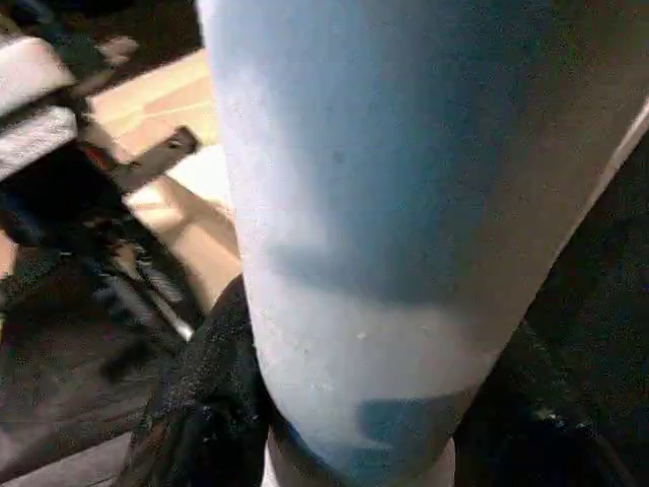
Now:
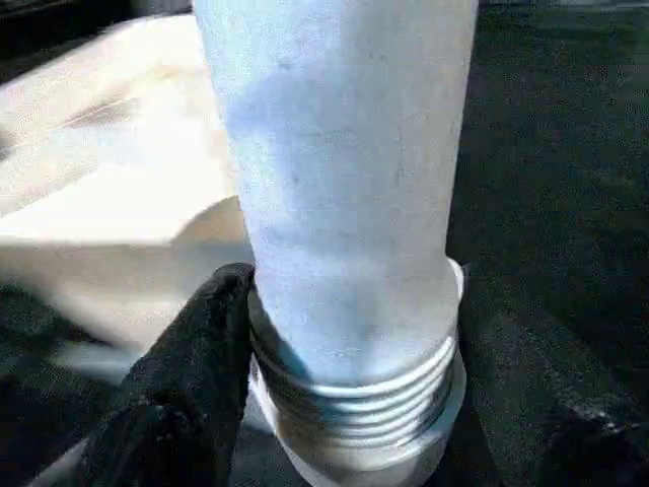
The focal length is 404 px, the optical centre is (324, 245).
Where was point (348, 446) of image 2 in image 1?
out of view
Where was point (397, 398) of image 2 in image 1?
out of view
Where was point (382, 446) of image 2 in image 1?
out of view
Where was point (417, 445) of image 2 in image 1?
out of view
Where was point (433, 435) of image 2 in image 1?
out of view
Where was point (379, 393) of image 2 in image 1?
out of view
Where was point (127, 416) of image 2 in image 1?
on the gripper
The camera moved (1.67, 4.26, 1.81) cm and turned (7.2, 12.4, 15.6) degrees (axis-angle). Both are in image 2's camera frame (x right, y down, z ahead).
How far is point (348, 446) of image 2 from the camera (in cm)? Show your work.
Same point in image 1: out of view, so can't triangulate
Estimated depth ≈ 8.9 cm
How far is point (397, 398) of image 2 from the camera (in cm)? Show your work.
Same point in image 1: out of view, so can't triangulate
Estimated depth ≈ 8.2 cm
